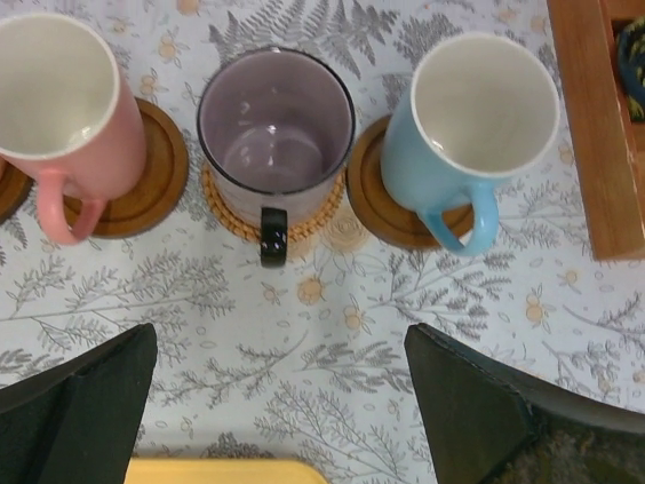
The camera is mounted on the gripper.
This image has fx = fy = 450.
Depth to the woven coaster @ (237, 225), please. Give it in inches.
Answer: Depth: 13 in.
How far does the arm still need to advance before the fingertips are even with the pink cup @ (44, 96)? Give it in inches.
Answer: Still 7 in.
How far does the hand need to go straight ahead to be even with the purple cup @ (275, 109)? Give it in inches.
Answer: Close to 8 in.
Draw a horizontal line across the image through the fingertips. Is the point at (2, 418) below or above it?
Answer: The point at (2, 418) appears below the fingertips in the image.
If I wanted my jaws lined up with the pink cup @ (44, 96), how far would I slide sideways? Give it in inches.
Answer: Around 6 in left.
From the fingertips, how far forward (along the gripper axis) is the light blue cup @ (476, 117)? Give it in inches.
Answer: Estimated 7 in.
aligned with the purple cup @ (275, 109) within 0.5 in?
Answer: no
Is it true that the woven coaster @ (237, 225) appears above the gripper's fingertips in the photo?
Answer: Yes.
